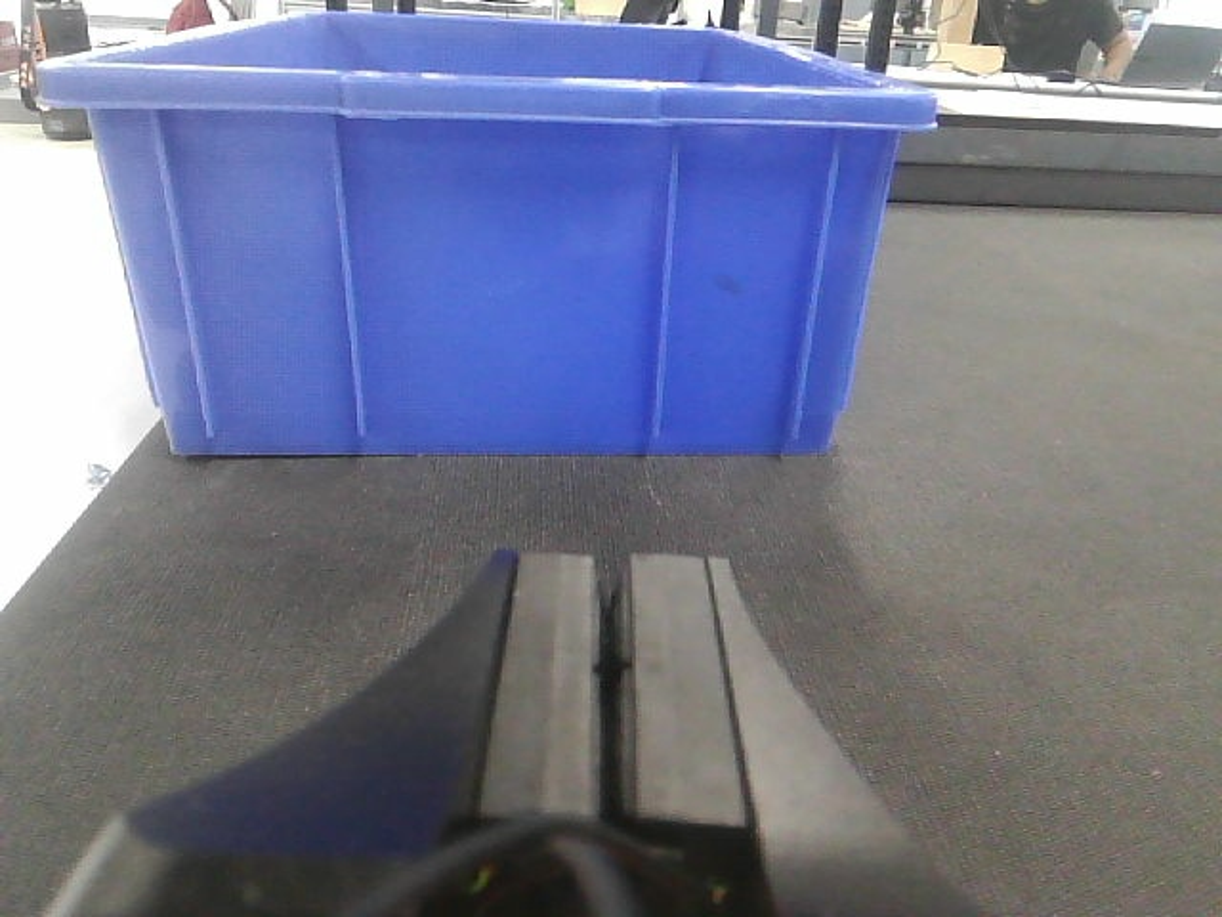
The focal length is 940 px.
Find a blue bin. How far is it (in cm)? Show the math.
Position in the image: (497, 268)
Endpoints: (115, 234), (879, 234)
Size in the image = 879 - 115 = 764 px
Actual size ≈ 31.5 cm
Depth = focal length * actual size / size in the image = 940 * 31.5 / 764 = 38.8 cm
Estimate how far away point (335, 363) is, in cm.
41.1
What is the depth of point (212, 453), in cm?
42.7
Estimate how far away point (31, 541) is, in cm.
36.6
